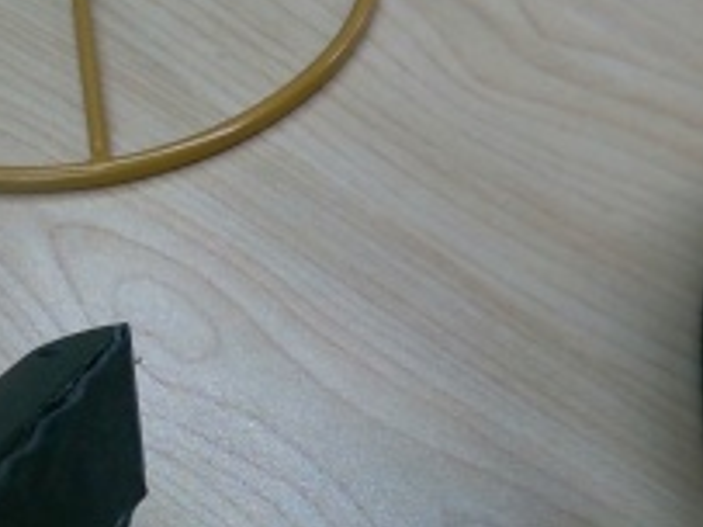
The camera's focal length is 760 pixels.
- Estimate the camera's range to point (299, 313). Round it.
- 6 inches
- Which is further off, point (673, 46) or point (185, 351)?
- point (673, 46)
- 3 inches: is point (462, 507) farther than that from the camera? True or false?
- true
- How far is point (25, 43) from me, looking through this camera? Round it.
- 7 inches
- Can you tell if point (427, 133) is closer to the camera than point (431, 376)? True or false?
- false
